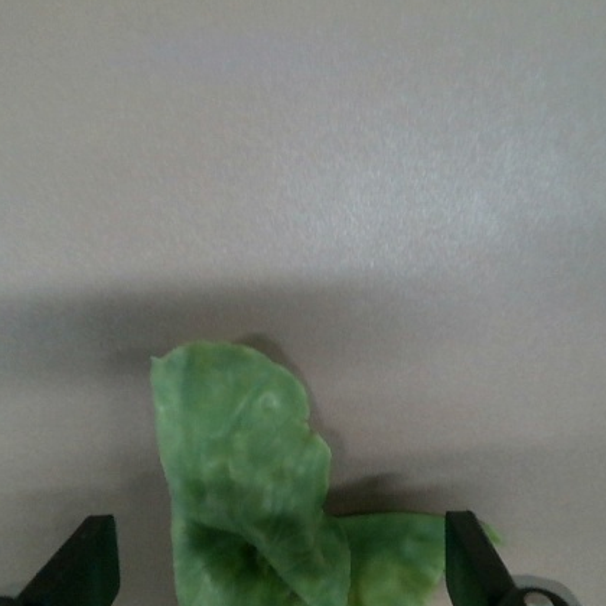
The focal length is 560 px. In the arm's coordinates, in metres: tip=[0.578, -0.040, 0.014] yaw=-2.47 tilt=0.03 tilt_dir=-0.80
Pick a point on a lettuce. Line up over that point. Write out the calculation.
Lettuce: at (260, 531)
Going straight down, the gripper lands at: (283, 515)
Offset right in the image ≈ -0.007 m
Offset up in the image ≈ -0.004 m
Image right, in the arm's axes = (cos(yaw), sin(yaw)) = (cos(-2.47), sin(-2.47)) = (-0.783, -0.622)
Image up, in the arm's axes = (-sin(yaw), cos(yaw)) = (0.622, -0.783)
Move = offset right × image right + offset up × image up = -0.007 × (-0.783, -0.622) + (-0.004) × (0.622, -0.783) = (0.003, 0.007) m
Target = tip + move = (0.578, -0.040) + (0.003, 0.007) = (0.581, -0.033) m
Length of the move = √(0.003² + 0.007²) = 0.008 m
Already lined up (within 0.02 m)? 0.008 < 0.02, so yes
